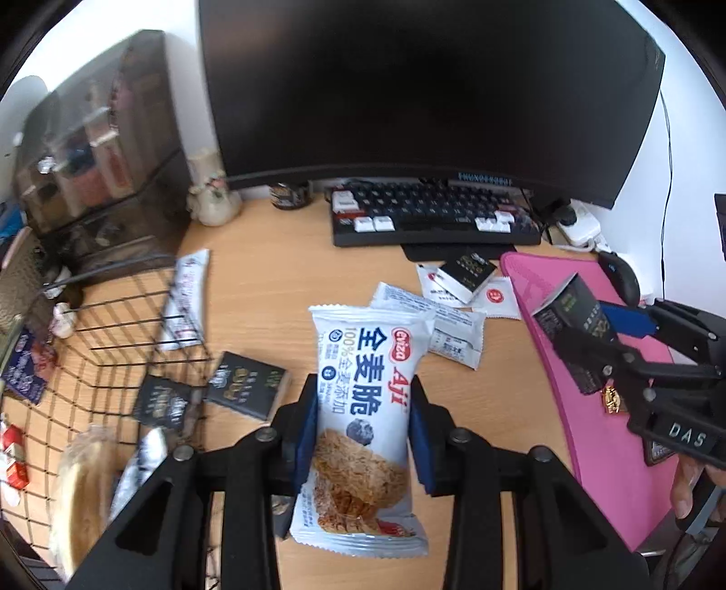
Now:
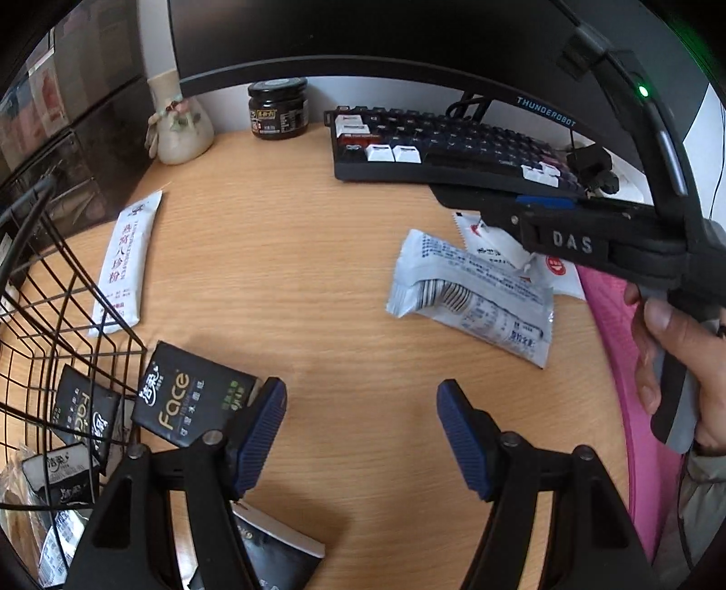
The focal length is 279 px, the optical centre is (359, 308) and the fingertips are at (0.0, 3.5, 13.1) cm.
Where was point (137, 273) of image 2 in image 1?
[199, 309]
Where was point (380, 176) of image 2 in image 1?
[365, 241]
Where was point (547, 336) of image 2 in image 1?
[478, 347]
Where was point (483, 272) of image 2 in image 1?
[424, 307]
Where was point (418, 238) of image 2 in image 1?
[383, 287]
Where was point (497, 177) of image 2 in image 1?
[454, 232]
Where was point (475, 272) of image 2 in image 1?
[418, 307]
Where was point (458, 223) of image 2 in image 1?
[419, 273]
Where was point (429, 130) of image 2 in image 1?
[403, 200]
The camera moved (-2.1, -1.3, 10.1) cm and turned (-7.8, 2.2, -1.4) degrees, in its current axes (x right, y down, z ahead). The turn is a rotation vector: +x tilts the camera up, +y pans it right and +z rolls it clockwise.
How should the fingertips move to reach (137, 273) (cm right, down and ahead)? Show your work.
In image 1: (199, 309)
Lens distortion: too large to triangulate
Depth by eye ≈ 15.2 cm
Right of the camera ≈ -15.9 cm
Down from the camera ≈ -2.5 cm
Offset = (right, down, depth) − fingertips = (-15.9, -2.5, 15.2) − (0.0, 3.5, 13.1) = (-15.9, -6.0, 2.1) cm
Would closing now pinch that exact spot? no
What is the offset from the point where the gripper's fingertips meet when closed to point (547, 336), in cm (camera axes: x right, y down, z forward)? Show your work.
In image 1: (478, 347)
Lens distortion: too large to triangulate
Depth by eye ≈ 15.1 cm
Right of the camera ≈ 12.2 cm
Down from the camera ≈ 1.8 cm
Offset = (right, down, depth) − fingertips = (12.2, 1.8, 15.1) − (0.0, 3.5, 13.1) = (12.2, -1.7, 2.0) cm
Would closing now pinch that exact spot? no
